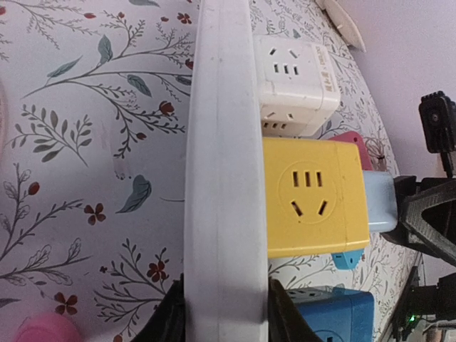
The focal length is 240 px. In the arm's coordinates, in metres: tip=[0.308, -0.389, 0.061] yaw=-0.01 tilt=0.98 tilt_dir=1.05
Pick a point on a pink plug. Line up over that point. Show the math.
Pink plug: at (48, 327)
Going straight down, the gripper lands at: (226, 290)
Gap right in the picture ≈ -0.075 m
Gap up in the picture ≈ -0.032 m
Picture right, in the arm's axes = (cos(yaw), sin(yaw)) = (cos(-0.01), sin(-0.01)) = (1.000, -0.010)
Picture up, in the arm's axes = (-sin(yaw), cos(yaw)) = (0.010, 1.000)
Move = gap right · picture right + gap up · picture up = -0.075 · (1.000, -0.010) + (-0.032) · (0.010, 1.000) = (-0.075, -0.031) m
New position = tip + move = (0.308, -0.389) + (-0.075, -0.031) = (0.233, -0.420) m
Distance to move = √((-0.075)² + (-0.031)²) = 0.081 m
Lined up to begin with (within 0.02 m)? 0.081 ≥ 0.02, so no
